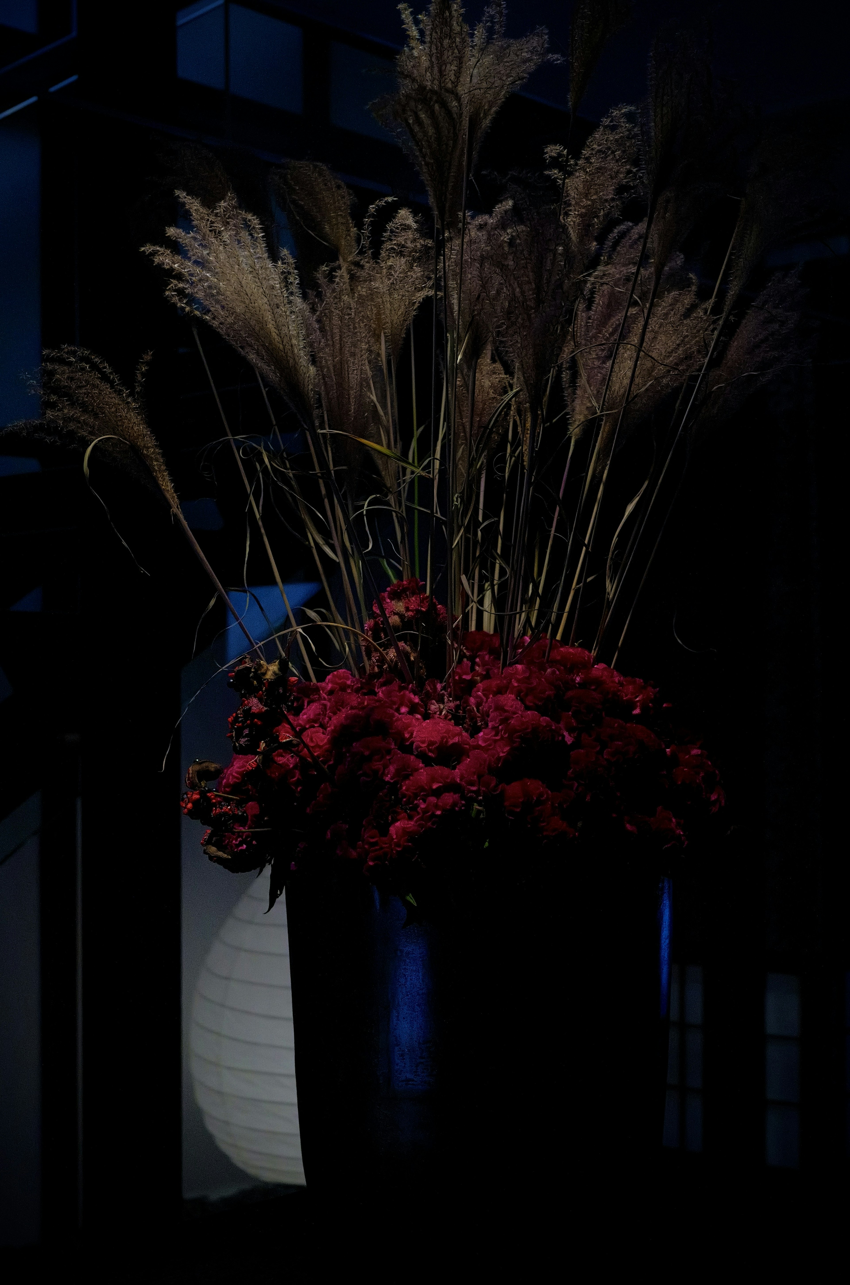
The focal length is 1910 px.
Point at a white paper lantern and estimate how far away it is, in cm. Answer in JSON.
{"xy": [249, 1041], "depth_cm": 242.9}
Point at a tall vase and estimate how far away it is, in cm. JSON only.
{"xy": [479, 1033], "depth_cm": 201.6}
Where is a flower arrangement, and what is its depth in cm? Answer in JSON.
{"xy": [446, 765], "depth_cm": 205.1}
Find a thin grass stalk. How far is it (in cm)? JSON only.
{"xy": [450, 504], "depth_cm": 212.3}
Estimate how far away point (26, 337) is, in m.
2.601
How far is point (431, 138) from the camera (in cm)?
200.4
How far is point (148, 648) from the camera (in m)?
2.590
